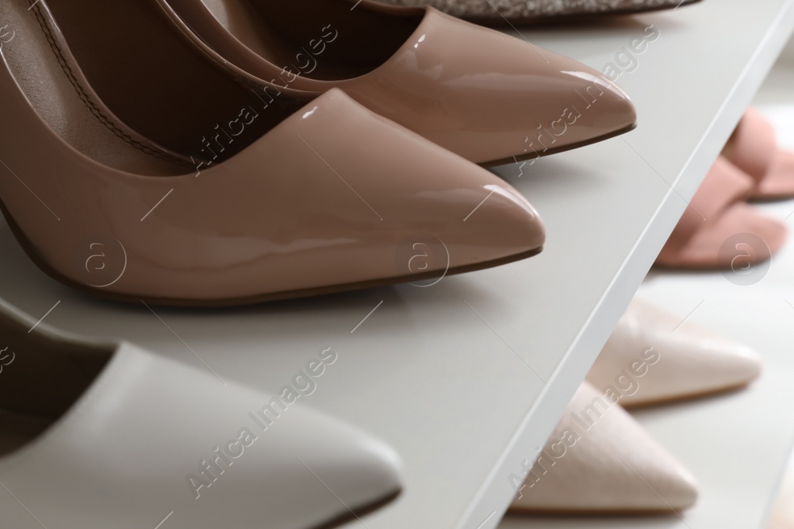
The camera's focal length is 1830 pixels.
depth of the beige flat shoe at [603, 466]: 707 millimetres.
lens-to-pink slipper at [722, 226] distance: 900 millimetres.
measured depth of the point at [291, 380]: 504 millimetres.
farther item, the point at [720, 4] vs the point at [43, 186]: The point at [720, 4].
